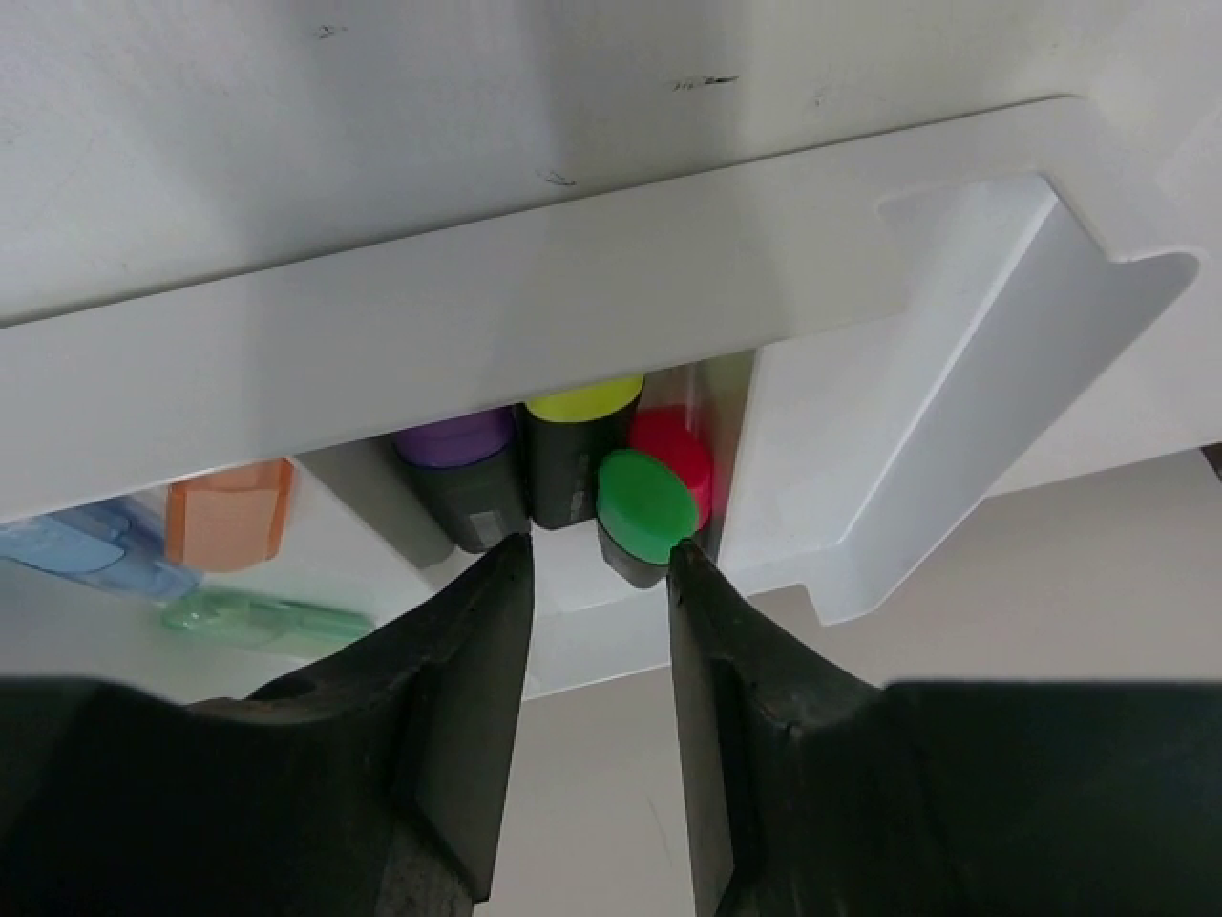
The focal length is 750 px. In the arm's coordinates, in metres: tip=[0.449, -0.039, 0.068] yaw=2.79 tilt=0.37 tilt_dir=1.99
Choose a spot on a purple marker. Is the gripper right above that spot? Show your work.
Purple marker: pixel (464, 467)
Spot straight below the gripper: (565, 420)
Gap right in the image ≈ -0.024 m
Gap up in the image ≈ -0.013 m
Image right, in the arm's axes = (cos(yaw), sin(yaw)) = (cos(2.79), sin(2.79)) = (-0.939, 0.344)
Image up, in the arm's axes = (-sin(yaw), cos(yaw)) = (-0.344, -0.939)
Move = gap right · image right + gap up · image up = -0.024 · (-0.939, 0.344) + (-0.013) · (-0.344, -0.939) = (0.027, 0.004) m
New position = tip + move = (0.449, -0.039) + (0.027, 0.004) = (0.476, -0.035) m
Length of the move = √(0.027² + 0.004²) = 0.027 m
Lined up (within 0.02 m)? 0.027 ≥ 0.02, so no
